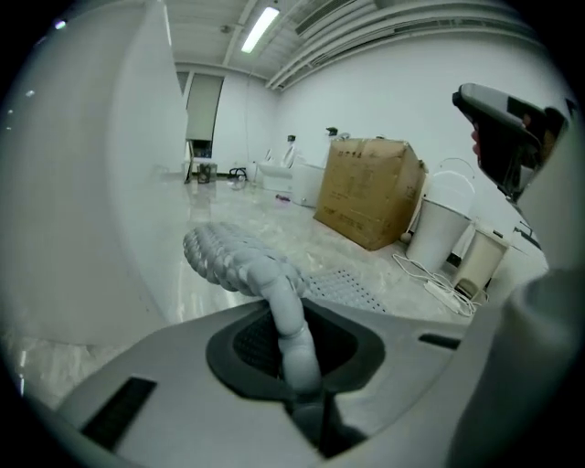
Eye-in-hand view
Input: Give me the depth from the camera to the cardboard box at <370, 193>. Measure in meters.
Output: approx. 0.704 m
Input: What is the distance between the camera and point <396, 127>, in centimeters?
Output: approx. 107.6 cm
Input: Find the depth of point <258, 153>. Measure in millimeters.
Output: approx. 3193 mm
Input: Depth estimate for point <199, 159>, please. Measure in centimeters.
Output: approx. 263.8 cm
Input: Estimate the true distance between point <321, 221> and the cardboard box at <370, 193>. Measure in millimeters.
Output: approx. 443 mm
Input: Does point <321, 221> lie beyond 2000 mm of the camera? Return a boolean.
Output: false
